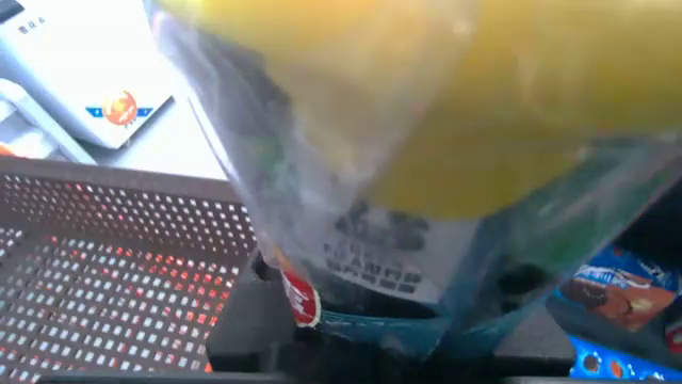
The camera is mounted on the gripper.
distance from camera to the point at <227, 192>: 26.6 centimetres
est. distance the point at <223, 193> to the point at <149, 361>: 14.3 centimetres
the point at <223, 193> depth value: 26.4 centimetres
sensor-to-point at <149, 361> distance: 26.8 centimetres
